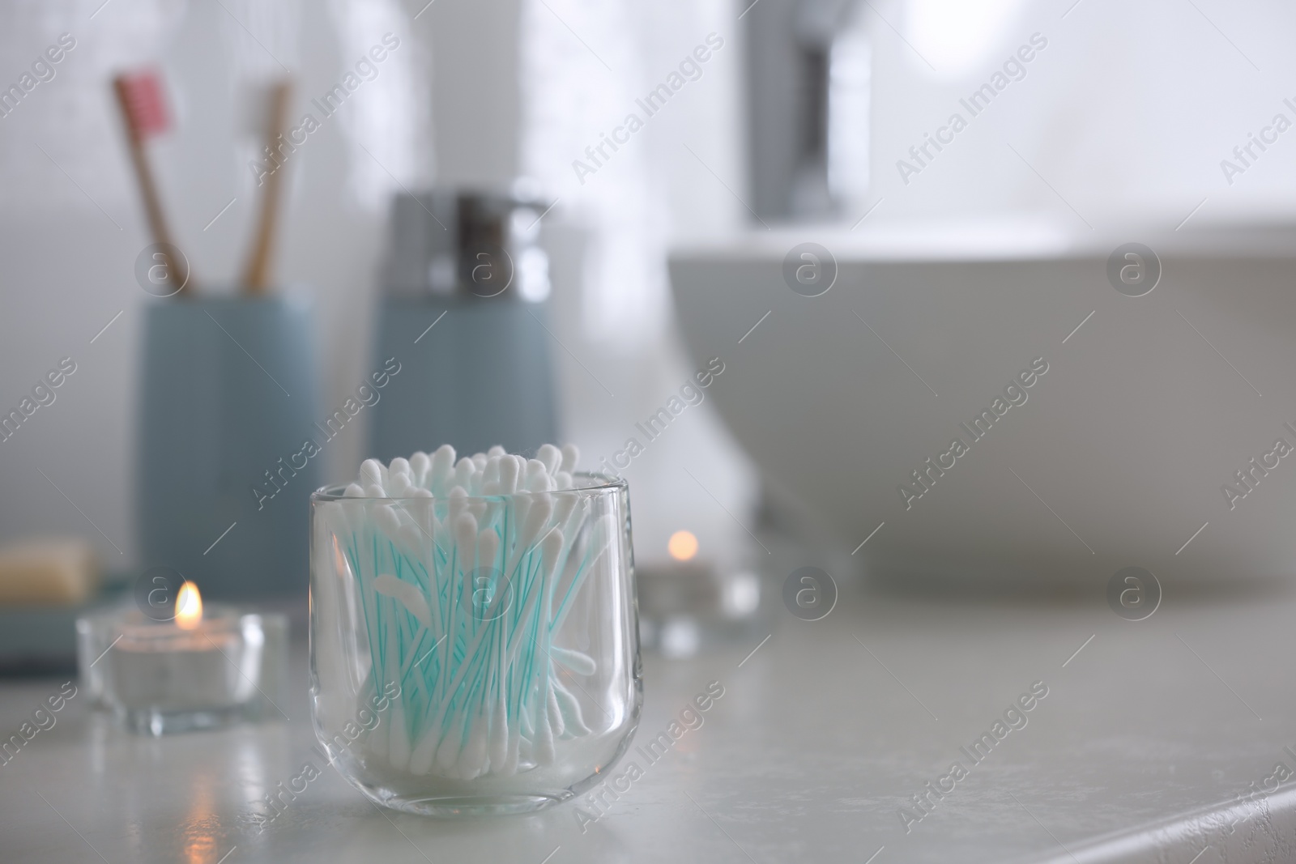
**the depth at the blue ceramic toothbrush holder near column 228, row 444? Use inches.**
27.5 in

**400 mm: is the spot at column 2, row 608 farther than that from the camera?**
yes

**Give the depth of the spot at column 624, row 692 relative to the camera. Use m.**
0.477 m

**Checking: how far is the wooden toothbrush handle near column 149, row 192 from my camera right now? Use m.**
0.698 m

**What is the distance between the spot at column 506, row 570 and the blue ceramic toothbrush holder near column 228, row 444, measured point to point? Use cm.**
26.7 cm

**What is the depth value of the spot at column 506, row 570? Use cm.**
46.1 cm

